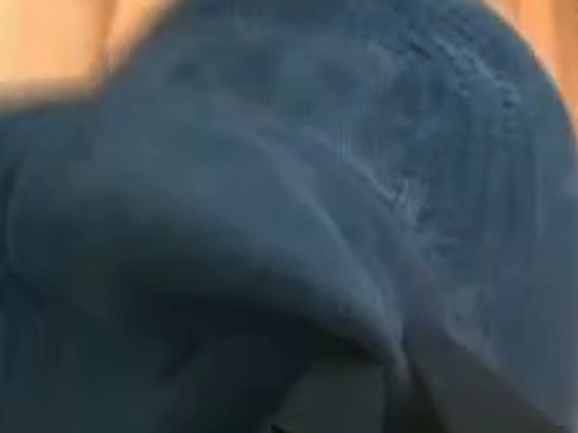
<question>Now find how far the point at (72,262) is from the cloth at (351,302). (Unit: centimeters)</question>
<answer>4.2 cm</answer>
<question>Now find how far the point at (120,365) is from the point at (548,46). (Unit: centimeters)</question>
<answer>32.9 cm</answer>
<question>Now find how far the point at (449,97) is from the point at (295,289). (Unit: centimeters)</question>
<answer>5.1 cm</answer>
<question>Now find how far the point at (434,381) is from the point at (358,234). (Unit: centimeters)</question>
<answer>3.4 cm</answer>
<question>Give me the range from the camera to the point at (295,289). (Unit: centimeters)</question>
<answer>10.2 cm</answer>
<question>please estimate depth for the cloth at (351,302)
(Unit: centimeters)</question>
<answer>10.1 cm</answer>
<question>how far away is the point at (72,262) from the camera in this shot
(Unit: centimeters)</question>
<answer>11.7 cm</answer>
<question>What's the camera's distance to the point at (449,97) (centimeters)?</question>
<answer>13.5 cm</answer>
